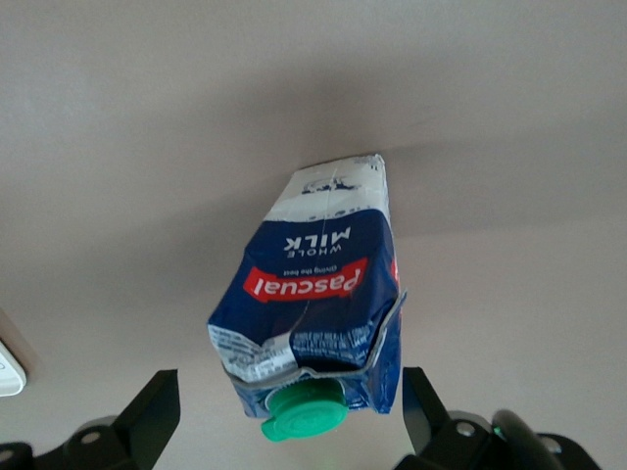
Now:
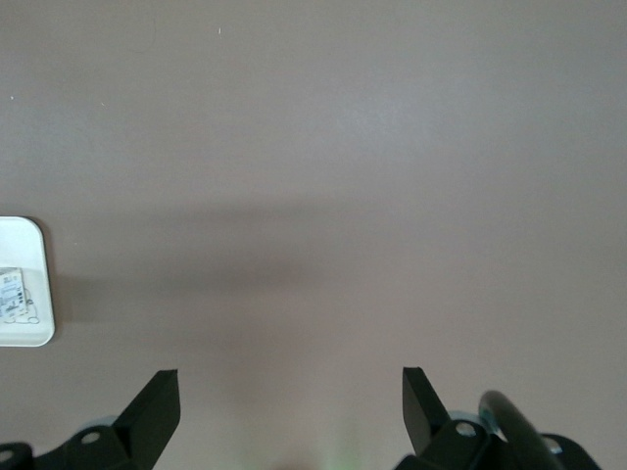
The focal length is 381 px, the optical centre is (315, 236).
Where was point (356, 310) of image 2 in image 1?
[419, 297]
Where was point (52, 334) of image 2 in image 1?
[24, 379]
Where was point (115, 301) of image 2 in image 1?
[74, 332]
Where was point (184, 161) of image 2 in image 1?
[60, 112]
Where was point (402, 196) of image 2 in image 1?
[480, 76]
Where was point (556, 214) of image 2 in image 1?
out of view
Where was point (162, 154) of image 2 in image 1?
[21, 110]
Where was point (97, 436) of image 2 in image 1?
on the gripper
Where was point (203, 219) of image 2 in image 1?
[132, 204]
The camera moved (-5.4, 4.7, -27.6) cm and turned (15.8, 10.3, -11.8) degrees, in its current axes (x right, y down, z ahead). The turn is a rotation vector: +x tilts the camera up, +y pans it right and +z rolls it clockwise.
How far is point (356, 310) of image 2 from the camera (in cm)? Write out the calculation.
Same point in image 1: (419, 297)
Lens distortion: small
Without the rotation = (419, 297) rotated by (-15.8, -10.3, 11.8) degrees = (328, 423)
Parallax in y = 423 - 310 = 113 px
Pixels from centre = 423 - 236 = 187 px
Depth = (focal length * move down - pixels from centre * move ahead) / parallax = (381 * 4.7 - 187 * (-27.6)) / 113 = (1790.7 - (-5161.2)) / 113 = 6951.9 / 113 = 61.5 cm
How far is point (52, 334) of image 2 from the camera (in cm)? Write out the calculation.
Same point in image 1: (24, 379)
Lens distortion: small
Without the rotation = (24, 379) rotated by (-15.8, -10.3, 11.8) degrees = (-212, 463)
Parallax in x = -212 - 52 = -264 px
Pixels from centre = -212 - 315 = -527 px
Depth = (focal length * move right - pixels from centre * move ahead) / parallax = (381 * (-5.4) - (-527) * (-27.6)) / (-264) = (-2057.4 - 14545.2) / (-264) = -16602.6 / (-264) = 62.9 cm
